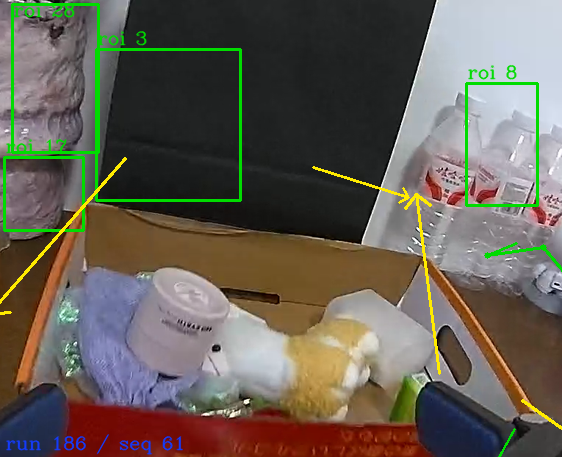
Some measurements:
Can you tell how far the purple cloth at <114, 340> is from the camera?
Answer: approx. 13 inches
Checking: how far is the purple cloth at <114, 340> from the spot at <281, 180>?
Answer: approx. 9 inches
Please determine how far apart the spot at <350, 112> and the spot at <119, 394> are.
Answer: approx. 12 inches
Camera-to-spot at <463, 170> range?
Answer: approx. 23 inches
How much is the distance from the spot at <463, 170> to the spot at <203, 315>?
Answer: approx. 15 inches
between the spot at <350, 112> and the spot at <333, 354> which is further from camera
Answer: the spot at <350, 112>
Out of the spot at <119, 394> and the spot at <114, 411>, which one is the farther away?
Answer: the spot at <119, 394>
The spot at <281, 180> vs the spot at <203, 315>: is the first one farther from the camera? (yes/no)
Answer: yes
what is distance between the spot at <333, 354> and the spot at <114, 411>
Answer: approx. 6 inches
